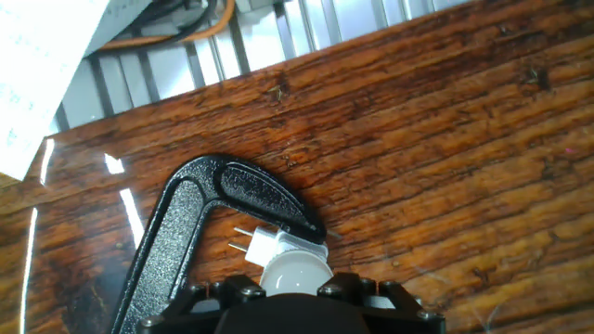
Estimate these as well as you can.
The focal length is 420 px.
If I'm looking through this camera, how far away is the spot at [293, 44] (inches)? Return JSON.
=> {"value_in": 14.4}
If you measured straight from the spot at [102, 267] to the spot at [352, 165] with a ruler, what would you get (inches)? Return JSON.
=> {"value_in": 9.5}
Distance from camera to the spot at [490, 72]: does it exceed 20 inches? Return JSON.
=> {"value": false}
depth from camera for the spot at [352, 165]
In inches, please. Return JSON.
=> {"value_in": 14.6}
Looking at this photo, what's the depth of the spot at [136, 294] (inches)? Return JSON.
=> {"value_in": 14.5}
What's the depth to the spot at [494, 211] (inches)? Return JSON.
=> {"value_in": 14.6}
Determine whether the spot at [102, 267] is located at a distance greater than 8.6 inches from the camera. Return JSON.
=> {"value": true}
